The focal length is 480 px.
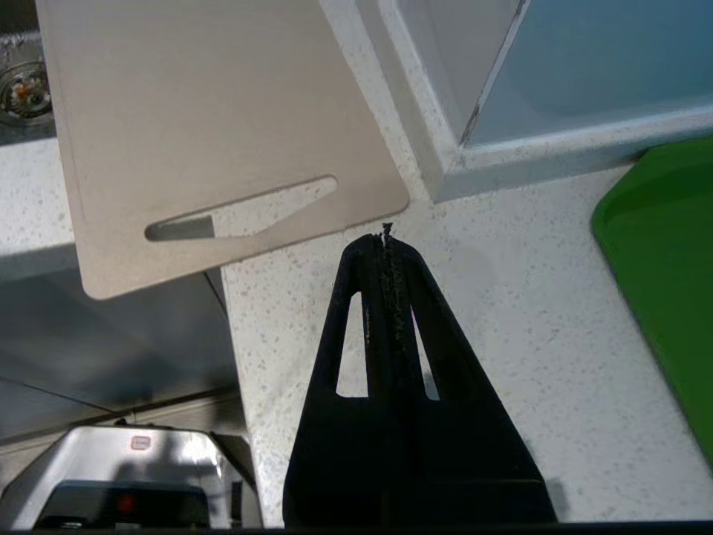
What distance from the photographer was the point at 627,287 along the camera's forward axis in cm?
35.0

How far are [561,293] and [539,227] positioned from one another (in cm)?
5.4

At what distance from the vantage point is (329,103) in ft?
1.293

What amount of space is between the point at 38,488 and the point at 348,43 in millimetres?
888

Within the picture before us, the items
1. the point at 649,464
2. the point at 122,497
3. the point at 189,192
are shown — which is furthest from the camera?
the point at 122,497

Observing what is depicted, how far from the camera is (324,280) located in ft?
1.124

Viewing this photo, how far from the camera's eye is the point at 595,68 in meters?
0.297

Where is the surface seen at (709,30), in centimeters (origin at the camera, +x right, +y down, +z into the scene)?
(20.9, -14.1, 29.1)

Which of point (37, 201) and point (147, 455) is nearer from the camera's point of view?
point (37, 201)

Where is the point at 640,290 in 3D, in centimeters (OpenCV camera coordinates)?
(20.9, 1.7, 36.0)

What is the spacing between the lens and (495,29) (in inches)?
10.40

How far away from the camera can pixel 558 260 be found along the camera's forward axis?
0.363 meters

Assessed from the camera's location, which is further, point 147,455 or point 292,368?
point 147,455

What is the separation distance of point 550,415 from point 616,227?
16.1 cm

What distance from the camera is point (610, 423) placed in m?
0.319

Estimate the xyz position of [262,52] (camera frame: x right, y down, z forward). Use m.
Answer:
(-0.082, -0.186, 0.410)

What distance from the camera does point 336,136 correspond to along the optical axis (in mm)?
383

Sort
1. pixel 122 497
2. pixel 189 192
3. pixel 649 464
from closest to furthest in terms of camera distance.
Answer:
pixel 649 464
pixel 189 192
pixel 122 497

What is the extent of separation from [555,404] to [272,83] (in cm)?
32.7

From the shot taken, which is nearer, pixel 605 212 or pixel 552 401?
pixel 552 401

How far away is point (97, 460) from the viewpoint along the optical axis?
82.8 centimetres

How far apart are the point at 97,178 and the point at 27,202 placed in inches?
2.14

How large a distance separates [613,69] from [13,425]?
1.071 metres
